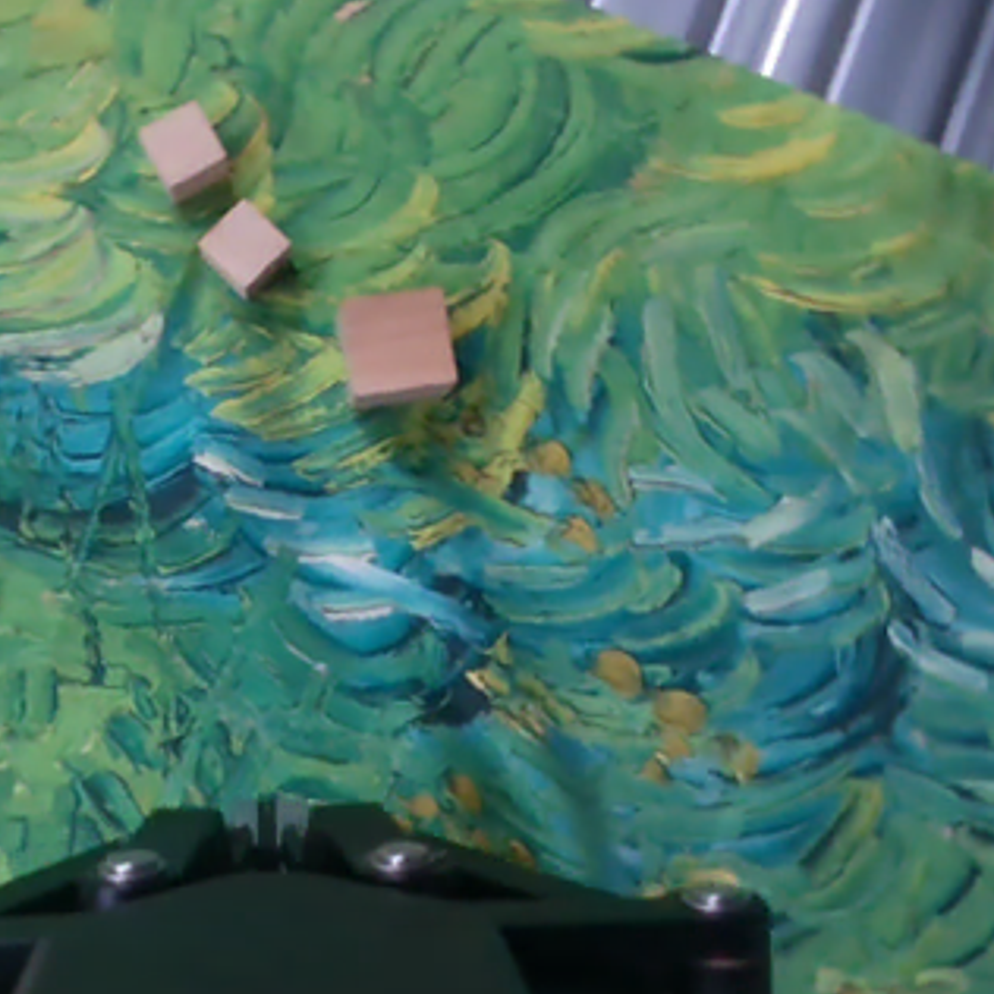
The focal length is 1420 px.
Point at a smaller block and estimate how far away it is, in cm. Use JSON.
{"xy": [180, 143], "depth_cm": 41.9}
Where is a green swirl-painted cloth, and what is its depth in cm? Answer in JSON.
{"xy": [781, 605], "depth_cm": 42.9}
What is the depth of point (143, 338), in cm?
43.2
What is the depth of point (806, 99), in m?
0.444
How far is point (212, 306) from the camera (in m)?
0.433
